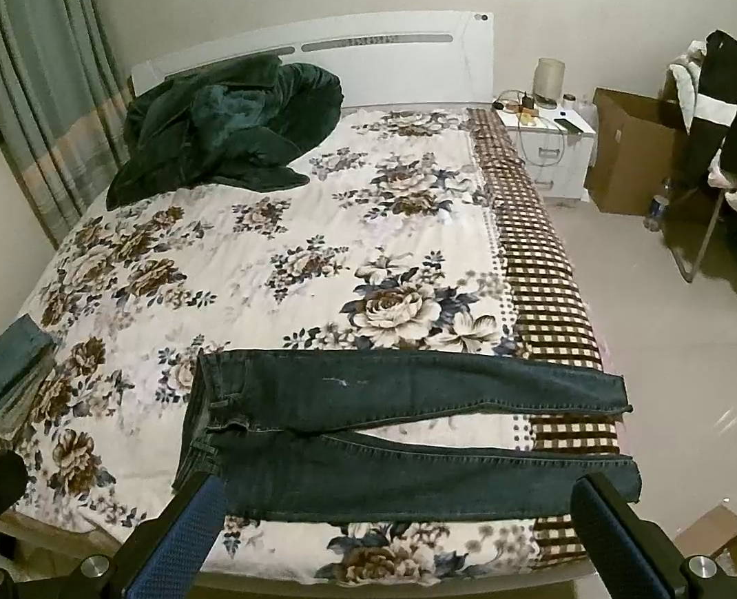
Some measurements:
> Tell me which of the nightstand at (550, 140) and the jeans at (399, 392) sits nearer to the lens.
That's the jeans.
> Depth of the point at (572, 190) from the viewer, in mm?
Estimated at 1888 mm.
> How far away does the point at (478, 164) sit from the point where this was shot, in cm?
139 cm, roughly.
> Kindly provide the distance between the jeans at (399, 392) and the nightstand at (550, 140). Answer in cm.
149 cm
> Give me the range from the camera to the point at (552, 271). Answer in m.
That's 0.97 m.
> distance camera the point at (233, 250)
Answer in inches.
I'd estimate 46 in.
